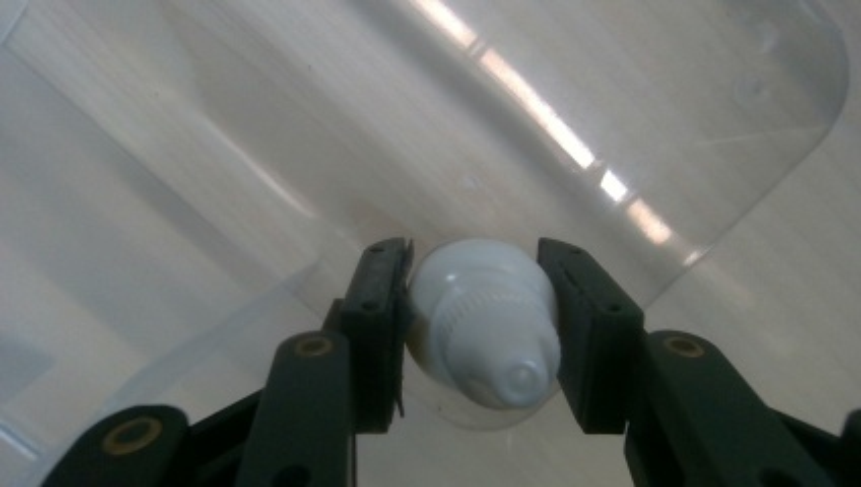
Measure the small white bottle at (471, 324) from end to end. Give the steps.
Actual size ≈ 2.6 cm
Opposite edges: (415, 324), (553, 324)
Size in the image = 553 - 415 = 138 px
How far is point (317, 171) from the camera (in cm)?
14.8
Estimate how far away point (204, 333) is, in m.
0.161
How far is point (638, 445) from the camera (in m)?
0.068
